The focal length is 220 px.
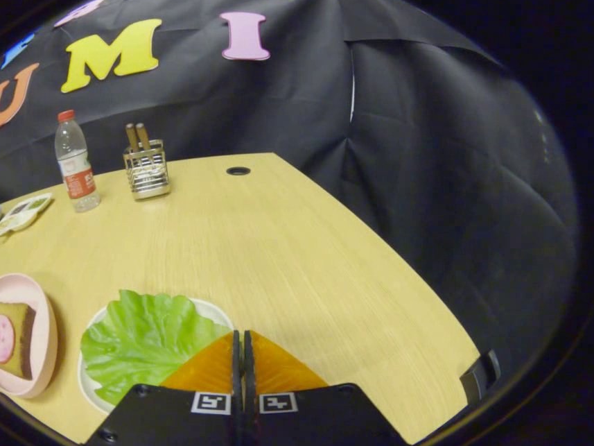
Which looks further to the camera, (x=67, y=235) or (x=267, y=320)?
(x=67, y=235)

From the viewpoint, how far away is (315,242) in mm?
293

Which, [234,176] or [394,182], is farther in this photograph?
[394,182]

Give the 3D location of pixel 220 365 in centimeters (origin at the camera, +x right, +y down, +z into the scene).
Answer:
(-3.6, 8.5, 8.8)

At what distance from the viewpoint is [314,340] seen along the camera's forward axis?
166 mm

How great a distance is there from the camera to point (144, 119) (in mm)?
534

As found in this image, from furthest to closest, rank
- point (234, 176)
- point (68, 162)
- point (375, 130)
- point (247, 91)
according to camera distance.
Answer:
point (375, 130)
point (247, 91)
point (234, 176)
point (68, 162)

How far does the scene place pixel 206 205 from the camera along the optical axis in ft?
1.150

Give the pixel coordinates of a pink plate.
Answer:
(42, 329)

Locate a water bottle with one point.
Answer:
[76, 164]

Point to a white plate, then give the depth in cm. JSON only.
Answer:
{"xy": [215, 311], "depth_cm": 16.0}

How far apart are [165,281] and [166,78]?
745 mm

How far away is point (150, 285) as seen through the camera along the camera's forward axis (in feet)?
0.629

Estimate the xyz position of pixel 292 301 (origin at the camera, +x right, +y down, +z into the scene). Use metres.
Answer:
(-0.002, 0.086, 0.204)

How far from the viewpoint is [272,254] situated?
0.867 feet

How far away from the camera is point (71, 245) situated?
205 millimetres

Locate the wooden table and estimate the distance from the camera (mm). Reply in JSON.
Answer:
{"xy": [285, 259], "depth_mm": 258}

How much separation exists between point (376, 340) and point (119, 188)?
0.579 meters

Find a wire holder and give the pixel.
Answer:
(147, 169)

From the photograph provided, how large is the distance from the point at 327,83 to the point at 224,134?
18.72 inches

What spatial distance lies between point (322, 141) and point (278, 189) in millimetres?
546

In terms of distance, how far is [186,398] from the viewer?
0.159 ft
